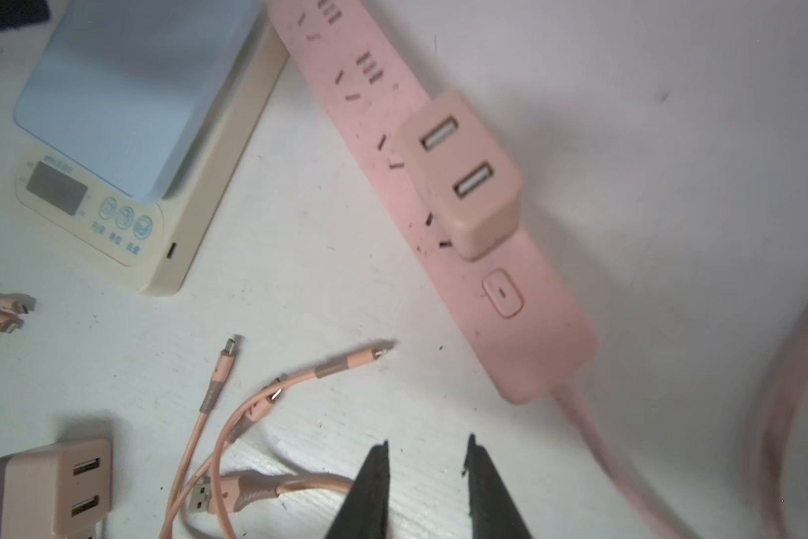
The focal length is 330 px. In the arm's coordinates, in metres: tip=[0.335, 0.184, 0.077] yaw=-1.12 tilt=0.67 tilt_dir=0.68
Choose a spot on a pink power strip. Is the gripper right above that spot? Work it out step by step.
Pink power strip: at (514, 309)
Where the gripper would land: (449, 416)
Offset right in the image ≈ 0.029 m
Offset up in the image ≈ 0.045 m
Image right, in the arm's axes = (cos(yaw), sin(yaw)) = (cos(-1.12), sin(-1.12)) = (0.436, -0.900)
Image up, in the arm's axes = (-sin(yaw), cos(yaw)) = (0.900, 0.436)
Move = offset right × image right + offset up × image up = 0.029 × (0.436, -0.900) + 0.045 × (0.900, 0.436) = (0.053, -0.006) m
Goal = tip + move = (0.335, 0.184) + (0.053, -0.006) = (0.388, 0.178) m
Length of the move = √(0.053² + (-0.006)²) = 0.053 m
Lined up (within 0.02 m)? 0.053 ≥ 0.02, so no
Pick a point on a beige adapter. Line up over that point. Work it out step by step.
Beige adapter: at (465, 173)
Where the gripper would land: (449, 416)
Offset right in the image ≈ 0.013 m
Offset up in the image ≈ 0.078 m
Image right, in the arm's axes = (cos(yaw), sin(yaw)) = (cos(-1.12), sin(-1.12)) = (0.436, -0.900)
Image up, in the arm's axes = (-sin(yaw), cos(yaw)) = (0.900, 0.436)
Move = offset right × image right + offset up × image up = 0.013 × (0.436, -0.900) + 0.078 × (0.900, 0.436) = (0.076, 0.022) m
Goal = tip + move = (0.335, 0.184) + (0.076, 0.022) = (0.411, 0.206) m
Length of the move = √(0.076² + 0.022²) = 0.079 m
Lined up before moving (within 0.02 m)? 0.079 ≥ 0.02, so no
